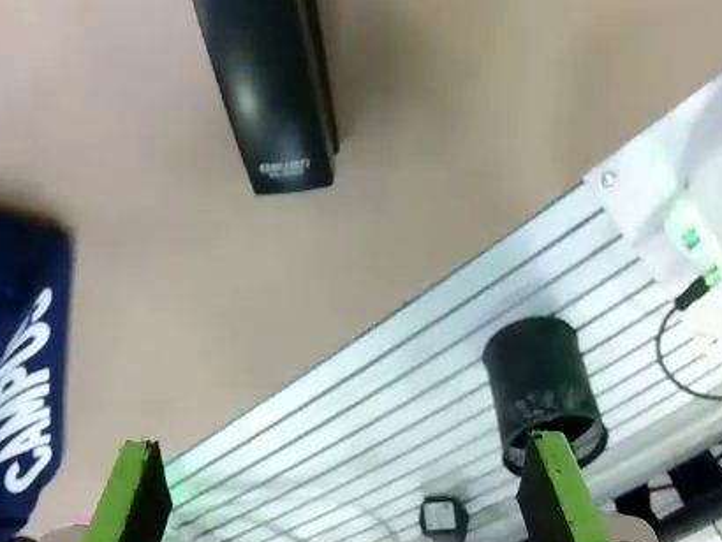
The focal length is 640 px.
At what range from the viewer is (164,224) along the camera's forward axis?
262 mm

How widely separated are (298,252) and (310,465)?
1.297 ft

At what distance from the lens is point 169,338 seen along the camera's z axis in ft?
0.996

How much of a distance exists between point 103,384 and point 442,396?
1.029ft

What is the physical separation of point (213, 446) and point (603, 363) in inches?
14.51

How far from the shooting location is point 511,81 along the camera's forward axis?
22.7 centimetres

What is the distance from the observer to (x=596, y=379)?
541 mm

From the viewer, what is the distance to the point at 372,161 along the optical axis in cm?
24.7

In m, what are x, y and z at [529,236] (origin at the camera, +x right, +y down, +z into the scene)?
(0.120, -0.025, 0.447)

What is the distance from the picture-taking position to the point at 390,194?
0.257 m

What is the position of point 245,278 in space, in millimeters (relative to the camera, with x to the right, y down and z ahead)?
(-51, 3, 282)

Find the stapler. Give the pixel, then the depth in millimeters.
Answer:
(250, 27), 165 millimeters

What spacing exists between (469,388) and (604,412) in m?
0.145

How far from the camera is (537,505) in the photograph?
0.407ft

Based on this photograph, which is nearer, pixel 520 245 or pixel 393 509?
pixel 520 245

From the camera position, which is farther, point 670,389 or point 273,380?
point 670,389

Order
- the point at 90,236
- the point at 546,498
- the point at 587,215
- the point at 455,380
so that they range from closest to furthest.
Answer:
1. the point at 546,498
2. the point at 90,236
3. the point at 587,215
4. the point at 455,380

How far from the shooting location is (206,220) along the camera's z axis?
0.262m
